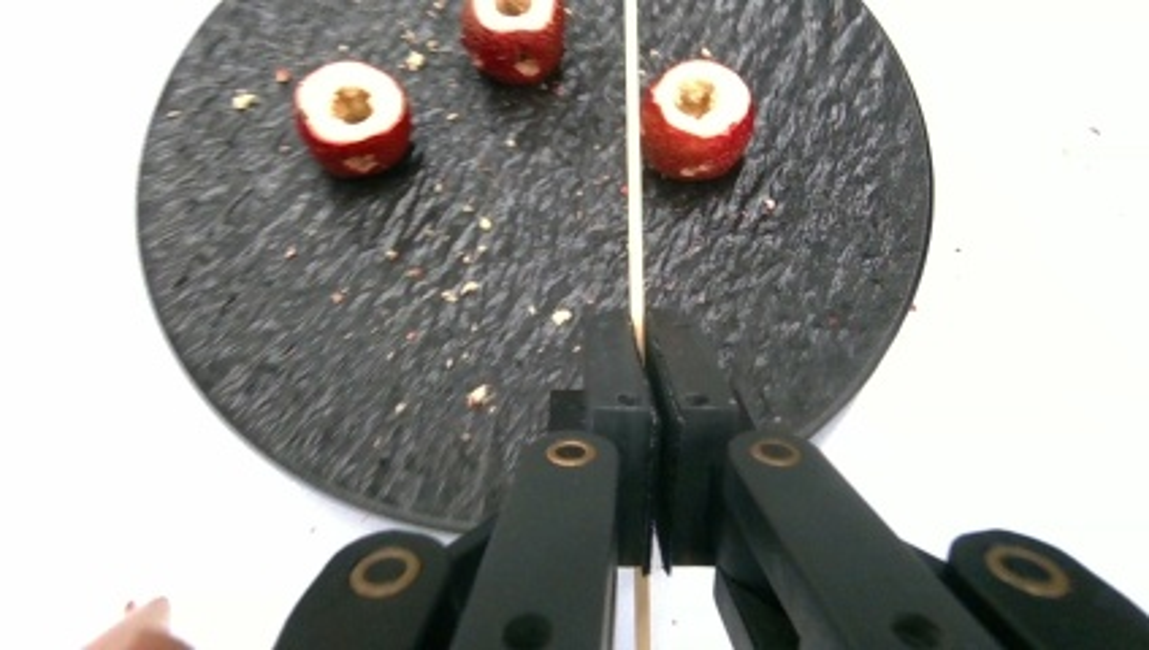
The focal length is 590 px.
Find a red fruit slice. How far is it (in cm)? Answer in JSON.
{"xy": [353, 109], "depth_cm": 15.8}
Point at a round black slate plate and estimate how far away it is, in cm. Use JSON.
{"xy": [304, 264], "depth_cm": 15.2}
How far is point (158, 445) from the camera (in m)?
0.151
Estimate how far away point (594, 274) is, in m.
0.156
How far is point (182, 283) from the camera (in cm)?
14.3
